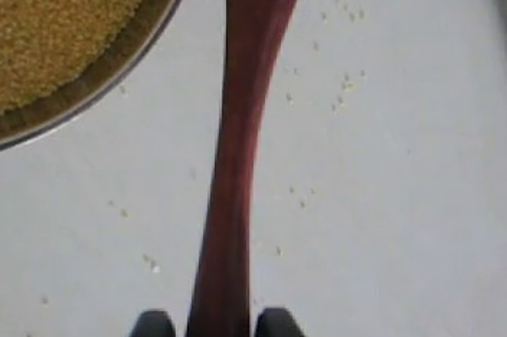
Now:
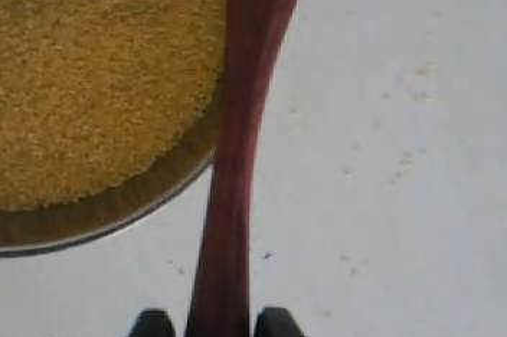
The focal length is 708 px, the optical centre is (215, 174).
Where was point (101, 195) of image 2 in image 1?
[30, 106]
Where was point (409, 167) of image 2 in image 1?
[350, 92]
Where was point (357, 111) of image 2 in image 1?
[294, 34]
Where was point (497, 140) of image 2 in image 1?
[433, 61]
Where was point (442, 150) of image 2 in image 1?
[381, 73]
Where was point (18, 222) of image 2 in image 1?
out of view
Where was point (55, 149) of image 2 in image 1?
out of view
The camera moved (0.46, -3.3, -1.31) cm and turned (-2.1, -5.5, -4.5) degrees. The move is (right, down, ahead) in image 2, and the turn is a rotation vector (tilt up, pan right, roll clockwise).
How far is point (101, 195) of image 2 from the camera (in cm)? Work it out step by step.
Match in image 1: (30, 106)
Lens distortion: small
With the camera's turn undone = (30, 106) rotated by (2.1, 5.5, 4.5) degrees = (107, 70)
Parallax in y = 70 - 195 = -125 px
Pixels from centre = 70 - 174 = -104 px
Depth = (focal length · move down - pixels from centre · move ahead) / parallax = (708 · (-3.3) - (-104) · (-1.31)) / (-125) = (-2336.4 - 136.24) / (-125) = -2472.64 / (-125) = 19.8 cm
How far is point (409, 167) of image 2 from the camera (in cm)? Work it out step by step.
Match in image 1: (350, 92)
Lens distortion: small
With the camera's turn undone = (350, 92) rotated by (2.1, 5.5, 4.5) degrees = (430, 77)
Parallax in y = 77 - 167 = -90 px
Pixels from centre = 77 - 174 = -97 px
Depth = (focal length · move down - pixels from centre · move ahead) / parallax = (708 · (-3.3) - (-97) · (-1.31)) / (-90) = (-2336.4 - 127.07) / (-90) = -2463.47 / (-90) = 27.4 cm
